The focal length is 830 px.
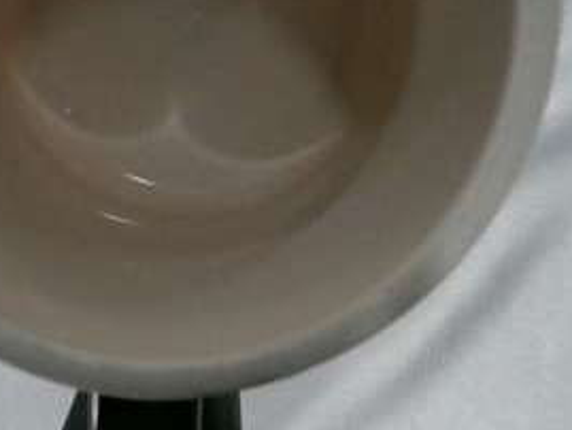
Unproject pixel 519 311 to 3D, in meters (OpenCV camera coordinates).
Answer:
(0.065, 0.027, 0.243)

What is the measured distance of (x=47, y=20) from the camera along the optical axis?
167mm

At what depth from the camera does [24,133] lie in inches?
6.45

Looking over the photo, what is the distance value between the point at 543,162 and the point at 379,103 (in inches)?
2.87

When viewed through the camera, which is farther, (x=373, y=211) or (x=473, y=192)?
(x=473, y=192)

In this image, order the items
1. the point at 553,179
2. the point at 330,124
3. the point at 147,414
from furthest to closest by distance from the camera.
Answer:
1. the point at 553,179
2. the point at 330,124
3. the point at 147,414

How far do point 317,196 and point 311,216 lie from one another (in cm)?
1.3

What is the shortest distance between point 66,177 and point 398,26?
0.250 feet

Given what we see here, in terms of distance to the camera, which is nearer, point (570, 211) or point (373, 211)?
point (373, 211)

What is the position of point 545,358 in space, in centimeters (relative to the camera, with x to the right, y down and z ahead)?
(7.3, 4.0, 24.6)

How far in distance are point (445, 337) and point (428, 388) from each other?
1.6 centimetres

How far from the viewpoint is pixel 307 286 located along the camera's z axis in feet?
0.402

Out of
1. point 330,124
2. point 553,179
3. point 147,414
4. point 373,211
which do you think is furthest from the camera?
point 553,179

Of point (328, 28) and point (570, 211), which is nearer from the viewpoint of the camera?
point (328, 28)

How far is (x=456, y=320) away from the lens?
24.3cm

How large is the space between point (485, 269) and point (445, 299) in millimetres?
14

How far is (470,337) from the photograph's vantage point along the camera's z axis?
0.802ft

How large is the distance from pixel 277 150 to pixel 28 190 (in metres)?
0.058

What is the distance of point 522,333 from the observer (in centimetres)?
24.4

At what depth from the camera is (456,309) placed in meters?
0.242

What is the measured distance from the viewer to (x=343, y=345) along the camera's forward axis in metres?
0.120

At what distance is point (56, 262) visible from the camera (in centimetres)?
11.9

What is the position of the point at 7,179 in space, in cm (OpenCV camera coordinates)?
(-4.8, -0.6, 13.7)
